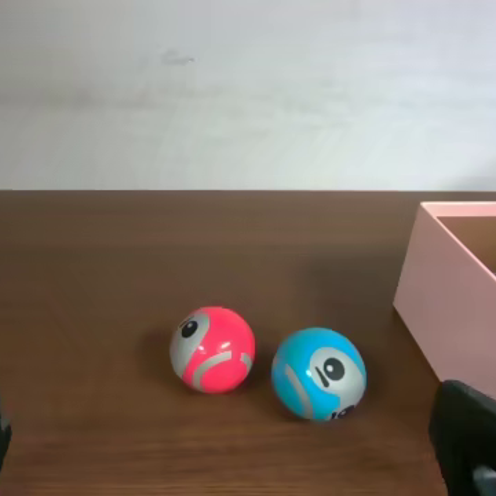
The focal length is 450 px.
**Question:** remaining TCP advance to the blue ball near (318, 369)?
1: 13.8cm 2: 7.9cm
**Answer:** 1

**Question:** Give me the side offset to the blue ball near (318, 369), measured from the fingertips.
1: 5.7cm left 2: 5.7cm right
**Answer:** 2

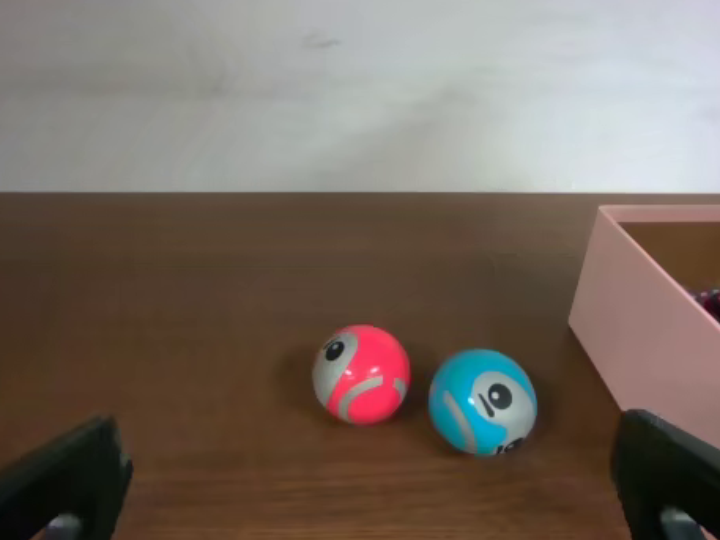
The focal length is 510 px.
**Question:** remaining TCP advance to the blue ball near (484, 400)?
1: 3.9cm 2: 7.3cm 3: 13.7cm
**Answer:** 3

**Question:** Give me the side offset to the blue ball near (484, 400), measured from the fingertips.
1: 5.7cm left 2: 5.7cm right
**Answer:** 2

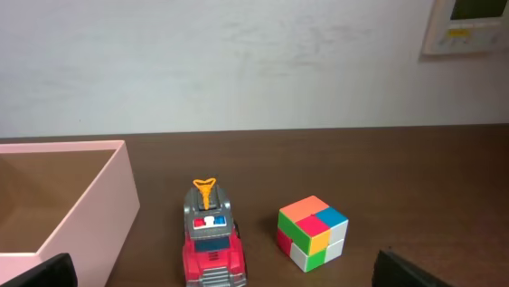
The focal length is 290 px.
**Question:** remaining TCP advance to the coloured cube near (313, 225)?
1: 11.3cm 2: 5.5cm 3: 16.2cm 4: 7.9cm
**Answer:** 3

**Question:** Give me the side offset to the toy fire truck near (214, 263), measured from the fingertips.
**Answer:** 0.3cm left.

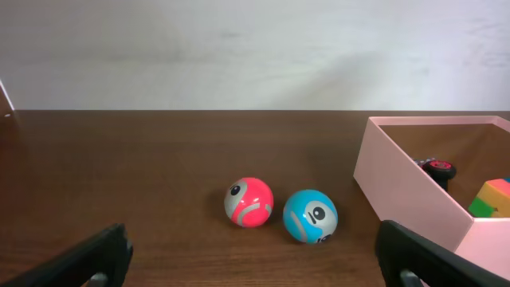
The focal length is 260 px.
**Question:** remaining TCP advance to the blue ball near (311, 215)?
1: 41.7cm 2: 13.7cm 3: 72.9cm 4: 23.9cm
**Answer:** 2

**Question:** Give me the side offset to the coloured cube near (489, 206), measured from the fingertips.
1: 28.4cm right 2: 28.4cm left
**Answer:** 1

